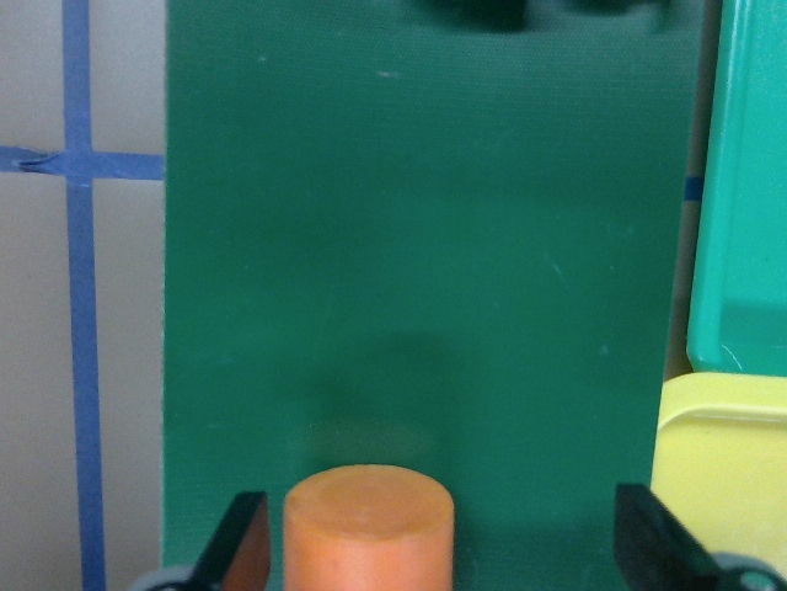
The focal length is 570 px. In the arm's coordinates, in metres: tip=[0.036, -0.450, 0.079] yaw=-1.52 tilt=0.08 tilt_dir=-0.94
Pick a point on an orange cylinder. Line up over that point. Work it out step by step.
Orange cylinder: at (367, 528)
Going straight down, the gripper lands at: (438, 501)
Offset right in the image ≈ -0.020 m
Offset up in the image ≈ 0.001 m
Image right, in the arm's axes = (cos(yaw), sin(yaw)) = (cos(-1.52), sin(-1.52)) = (0.051, -0.999)
Image up, in the arm's axes = (-sin(yaw), cos(yaw)) = (0.999, 0.051)
Move = offset right × image right + offset up × image up = -0.020 × (0.051, -0.999) + 0.001 × (0.999, 0.051) = (0.000, 0.020) m
Target = tip + move = (0.036, -0.450) + (0.000, 0.020) = (0.036, -0.430) m
Length of the move = √(0.000² + 0.020²) = 0.02000 m
Lined up before moving (within 0.02 m)? 0.02000 ≥ 0.02, so no
